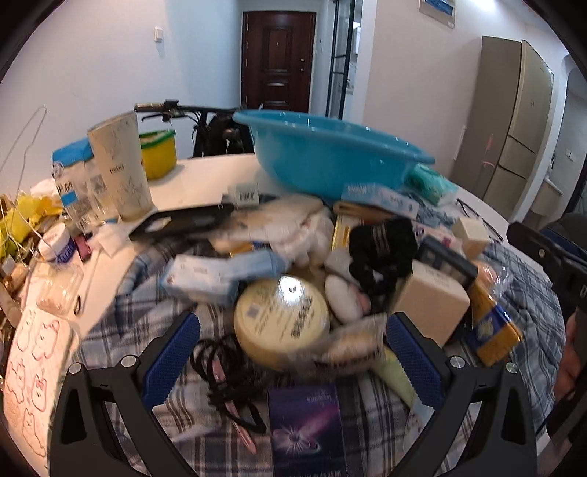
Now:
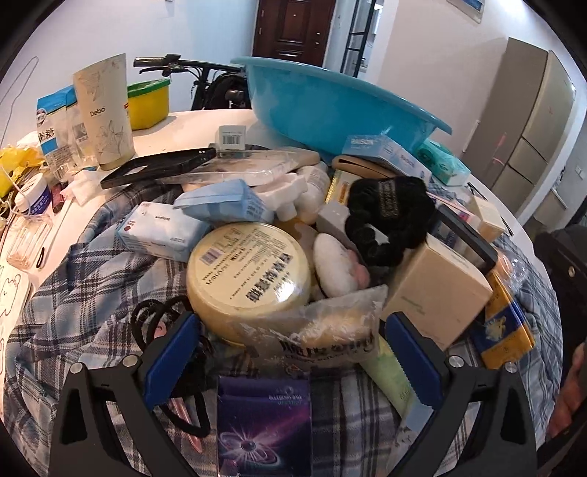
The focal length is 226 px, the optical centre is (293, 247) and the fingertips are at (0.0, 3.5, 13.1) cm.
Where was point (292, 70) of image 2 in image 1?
[290, 130]
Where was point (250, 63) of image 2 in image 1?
[253, 123]
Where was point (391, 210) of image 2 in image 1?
[384, 249]
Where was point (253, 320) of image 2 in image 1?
[295, 351]
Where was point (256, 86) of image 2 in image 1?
[259, 144]
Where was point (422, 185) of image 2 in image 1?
[408, 223]
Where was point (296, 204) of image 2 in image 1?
[308, 253]
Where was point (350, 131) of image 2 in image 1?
[346, 179]
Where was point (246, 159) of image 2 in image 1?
[261, 211]
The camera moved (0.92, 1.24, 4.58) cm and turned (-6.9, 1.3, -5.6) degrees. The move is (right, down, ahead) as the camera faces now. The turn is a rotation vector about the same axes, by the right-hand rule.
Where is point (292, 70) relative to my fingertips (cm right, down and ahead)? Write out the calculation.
In image 1: (290, 130)
Lens distortion: too large to triangulate
Estimated depth ≈ 16.0 cm
Right of the camera ≈ -0.1 cm
Down from the camera ≈ -16.3 cm
From the fingertips = (right, down, depth) - fingertips = (-0.1, -16.3, 16.0) - (0.0, 3.5, 13.1) = (-0.1, -19.8, 2.9) cm
If I closed now, would that point be between the fingertips? no
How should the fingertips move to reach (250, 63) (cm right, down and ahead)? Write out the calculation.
In image 1: (253, 123)
Lens distortion: too large to triangulate
Estimated depth ≈ 17.6 cm
Right of the camera ≈ -4.5 cm
Down from the camera ≈ -19.5 cm
From the fingertips = (right, down, depth) - fingertips = (-4.5, -19.5, 17.6) - (0.0, 3.5, 13.1) = (-4.5, -23.0, 4.5) cm
If I closed now, would that point be between the fingertips? no
